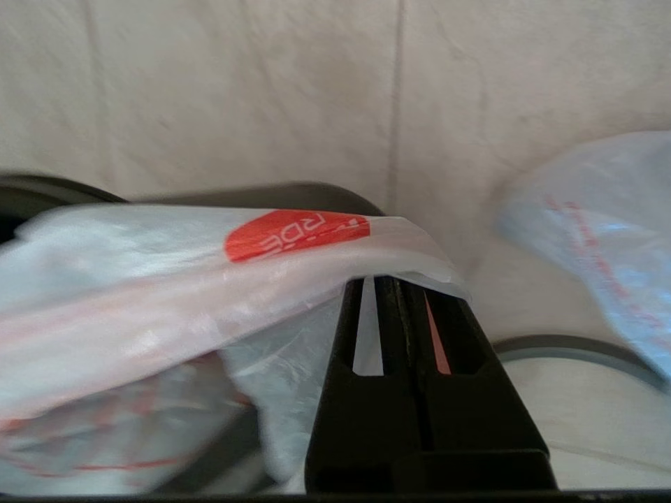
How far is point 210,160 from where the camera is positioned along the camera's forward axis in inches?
16.24

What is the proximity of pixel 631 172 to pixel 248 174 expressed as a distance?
0.950 feet

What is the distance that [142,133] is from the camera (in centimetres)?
44.1

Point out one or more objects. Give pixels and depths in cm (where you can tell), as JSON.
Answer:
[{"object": "red oval label", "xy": [296, 234]}, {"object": "full bag", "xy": [662, 266], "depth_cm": 22.2}]

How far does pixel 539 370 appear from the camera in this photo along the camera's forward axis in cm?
35.4

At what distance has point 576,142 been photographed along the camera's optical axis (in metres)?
0.288

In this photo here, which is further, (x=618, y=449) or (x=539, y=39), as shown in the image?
(x=618, y=449)

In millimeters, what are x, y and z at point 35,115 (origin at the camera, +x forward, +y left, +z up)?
(494, 323, 147)

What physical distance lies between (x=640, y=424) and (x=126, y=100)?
0.534m

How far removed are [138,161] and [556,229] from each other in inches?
15.18

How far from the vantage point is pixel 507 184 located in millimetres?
324

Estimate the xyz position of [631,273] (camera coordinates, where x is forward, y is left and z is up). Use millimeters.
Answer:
(232, -161, -12)

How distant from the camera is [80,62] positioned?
1.498 feet

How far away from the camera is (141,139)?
444 millimetres

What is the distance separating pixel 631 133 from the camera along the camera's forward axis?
256mm

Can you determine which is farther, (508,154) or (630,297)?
(508,154)

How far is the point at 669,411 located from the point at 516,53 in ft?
0.950

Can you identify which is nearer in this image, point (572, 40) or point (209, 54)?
point (572, 40)
